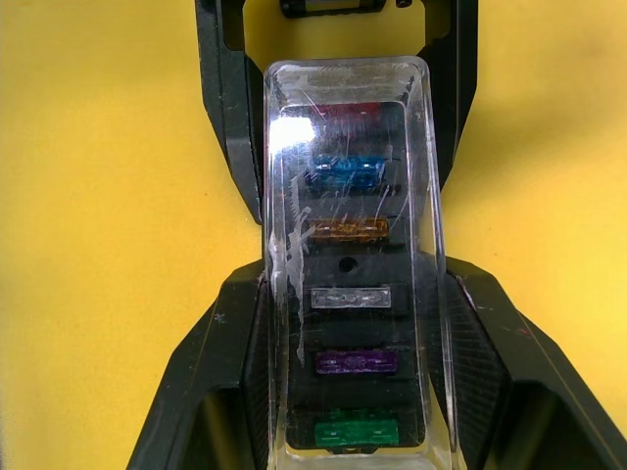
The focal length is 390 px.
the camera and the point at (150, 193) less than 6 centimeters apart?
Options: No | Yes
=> No
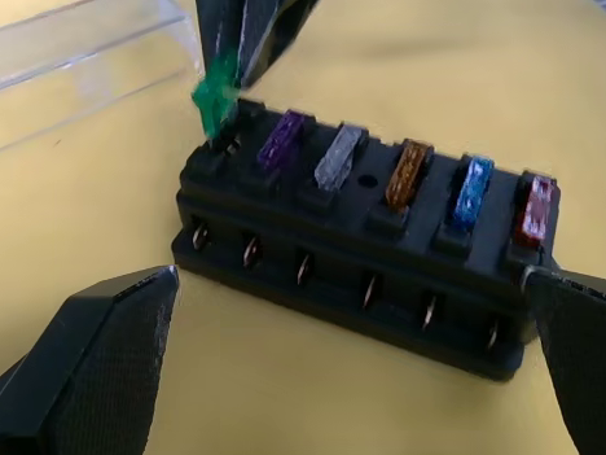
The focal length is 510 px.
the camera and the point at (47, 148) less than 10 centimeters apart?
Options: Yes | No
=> No
